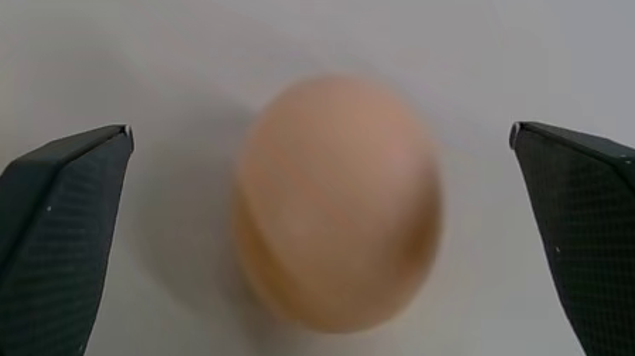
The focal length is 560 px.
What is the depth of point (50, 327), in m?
0.069
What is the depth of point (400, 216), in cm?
10.1
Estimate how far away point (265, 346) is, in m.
0.116
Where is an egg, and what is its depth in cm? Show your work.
Pixel: (338, 180)
Edges: (235, 204), (440, 204)
Apparent span = 440 − 235 = 205 px
True span ≈ 4.0 cm
Depth = focal length × true span / apparent span = 560 × 4.0 / 205 = 10.9 cm
